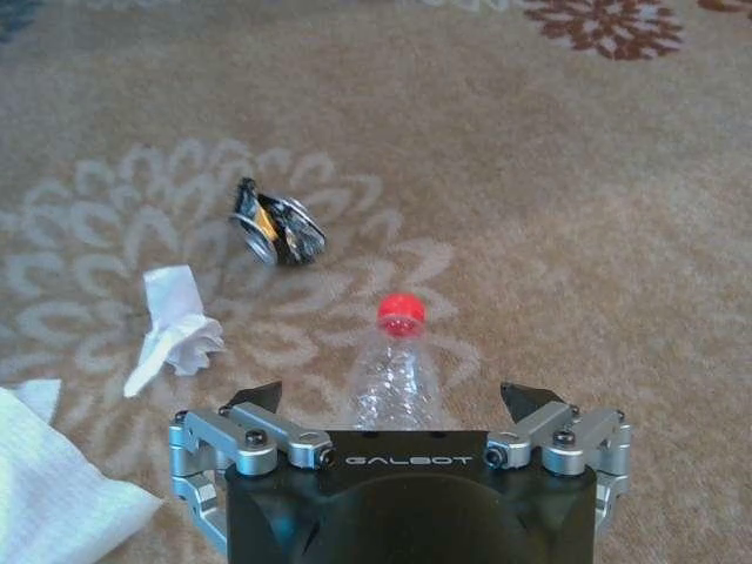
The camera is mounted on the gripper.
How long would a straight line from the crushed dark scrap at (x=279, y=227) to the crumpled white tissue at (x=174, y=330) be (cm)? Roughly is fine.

10 centimetres

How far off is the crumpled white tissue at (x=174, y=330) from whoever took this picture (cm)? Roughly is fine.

30 centimetres

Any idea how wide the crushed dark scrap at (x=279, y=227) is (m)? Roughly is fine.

0.07 metres

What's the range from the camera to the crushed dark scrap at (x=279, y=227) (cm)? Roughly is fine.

34 centimetres

